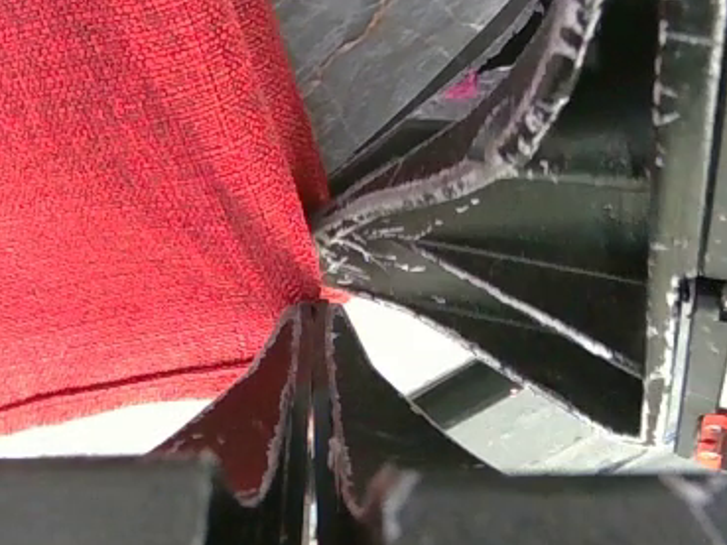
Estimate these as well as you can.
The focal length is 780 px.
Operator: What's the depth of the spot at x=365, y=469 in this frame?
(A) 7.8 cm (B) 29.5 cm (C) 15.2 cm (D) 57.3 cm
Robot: (A)
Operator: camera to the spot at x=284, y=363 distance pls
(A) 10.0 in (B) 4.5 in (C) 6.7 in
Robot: (B)
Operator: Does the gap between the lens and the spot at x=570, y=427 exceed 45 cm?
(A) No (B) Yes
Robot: (A)
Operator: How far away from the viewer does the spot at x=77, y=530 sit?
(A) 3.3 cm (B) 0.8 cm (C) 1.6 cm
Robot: (A)
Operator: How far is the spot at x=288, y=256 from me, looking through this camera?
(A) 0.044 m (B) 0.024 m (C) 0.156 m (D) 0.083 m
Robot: (C)
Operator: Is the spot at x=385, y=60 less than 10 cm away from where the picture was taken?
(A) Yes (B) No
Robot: (B)
